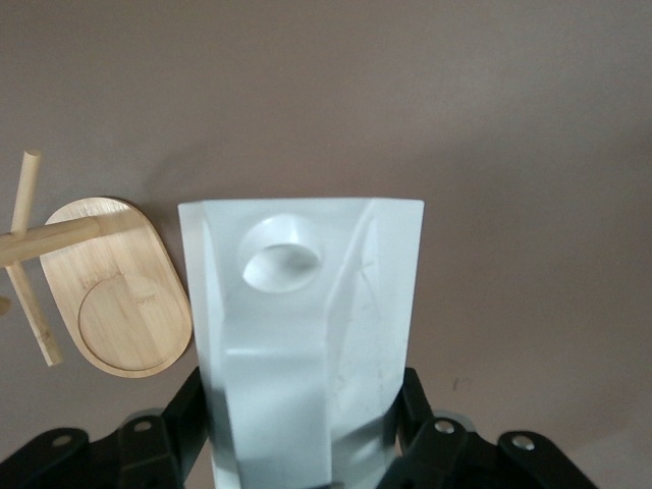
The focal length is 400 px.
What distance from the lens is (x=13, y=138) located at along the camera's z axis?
0.421 metres

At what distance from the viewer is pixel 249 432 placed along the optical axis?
4.28 inches

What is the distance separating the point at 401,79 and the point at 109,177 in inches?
13.87

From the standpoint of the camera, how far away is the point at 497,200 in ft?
1.642

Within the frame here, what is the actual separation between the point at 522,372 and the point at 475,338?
0.091 metres

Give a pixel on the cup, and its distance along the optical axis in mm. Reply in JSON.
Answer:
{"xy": [306, 326], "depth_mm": 104}

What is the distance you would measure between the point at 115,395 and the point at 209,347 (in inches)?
17.91

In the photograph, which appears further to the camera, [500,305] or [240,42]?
[500,305]

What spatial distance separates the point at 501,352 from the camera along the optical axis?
21.21 inches

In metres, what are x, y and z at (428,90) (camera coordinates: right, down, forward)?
(0.118, -0.188, 0.466)

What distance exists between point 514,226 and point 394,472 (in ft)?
1.595

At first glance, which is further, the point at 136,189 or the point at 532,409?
the point at 532,409

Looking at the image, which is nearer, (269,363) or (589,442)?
(269,363)

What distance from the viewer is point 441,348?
0.527 m

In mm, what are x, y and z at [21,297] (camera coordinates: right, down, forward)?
(-233, 37, 297)

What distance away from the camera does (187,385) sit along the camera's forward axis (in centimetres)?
13.7

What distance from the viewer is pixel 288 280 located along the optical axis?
11.4 centimetres

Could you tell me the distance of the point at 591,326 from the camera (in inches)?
21.61
